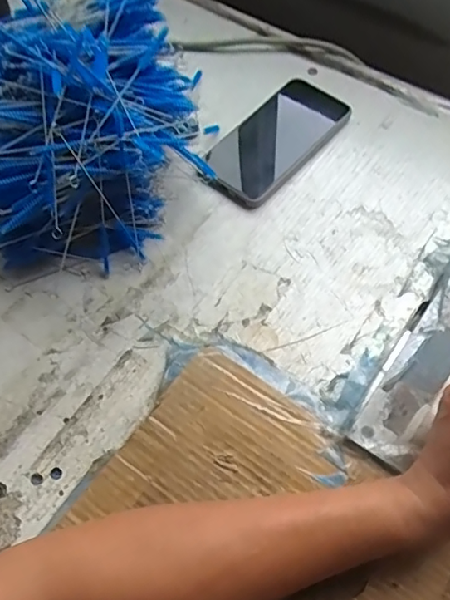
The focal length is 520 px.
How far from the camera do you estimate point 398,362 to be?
40.8 cm

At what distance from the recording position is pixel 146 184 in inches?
18.22

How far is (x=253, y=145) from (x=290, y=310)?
0.642 feet

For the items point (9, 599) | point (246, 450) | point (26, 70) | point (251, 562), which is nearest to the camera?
point (9, 599)

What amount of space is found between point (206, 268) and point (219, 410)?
0.14 meters

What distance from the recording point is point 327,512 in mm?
301

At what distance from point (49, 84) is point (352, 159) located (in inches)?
11.46

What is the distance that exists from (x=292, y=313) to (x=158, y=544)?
0.23 metres

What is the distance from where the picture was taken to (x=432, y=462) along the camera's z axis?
1.009 ft

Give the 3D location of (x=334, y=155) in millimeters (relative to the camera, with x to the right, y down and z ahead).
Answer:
(111, -144, 546)

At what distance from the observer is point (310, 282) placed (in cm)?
46.5

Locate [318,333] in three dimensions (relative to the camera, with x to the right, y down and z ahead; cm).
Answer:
(7.9, 2.9, 43.8)

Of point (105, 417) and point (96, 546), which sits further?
point (105, 417)

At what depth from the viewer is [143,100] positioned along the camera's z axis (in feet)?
1.48

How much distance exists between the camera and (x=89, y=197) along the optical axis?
1.458 ft

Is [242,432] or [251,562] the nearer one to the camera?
[251,562]

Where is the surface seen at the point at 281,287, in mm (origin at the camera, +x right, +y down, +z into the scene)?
(50, -10, 462)

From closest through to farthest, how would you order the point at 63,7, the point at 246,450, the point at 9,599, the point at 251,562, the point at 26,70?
the point at 9,599, the point at 251,562, the point at 246,450, the point at 26,70, the point at 63,7

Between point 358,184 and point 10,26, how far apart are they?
337 millimetres

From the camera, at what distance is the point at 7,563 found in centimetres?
27.5

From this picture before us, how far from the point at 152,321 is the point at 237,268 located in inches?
3.60

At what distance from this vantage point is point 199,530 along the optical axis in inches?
11.39

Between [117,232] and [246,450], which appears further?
[117,232]
